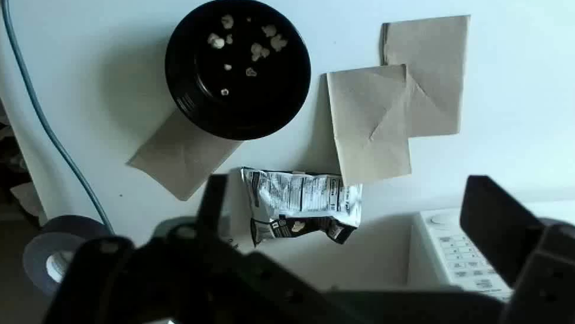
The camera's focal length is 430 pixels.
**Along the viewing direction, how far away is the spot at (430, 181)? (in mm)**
Looks like 639mm.

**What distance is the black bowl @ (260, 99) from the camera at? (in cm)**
It's about 58.4cm away.

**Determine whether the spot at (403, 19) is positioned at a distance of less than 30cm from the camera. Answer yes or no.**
no

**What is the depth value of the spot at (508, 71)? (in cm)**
Close to 56.1cm.

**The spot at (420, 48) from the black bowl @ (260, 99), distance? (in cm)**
Close to 21.4cm.

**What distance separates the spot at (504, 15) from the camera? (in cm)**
It's 52.9cm away.

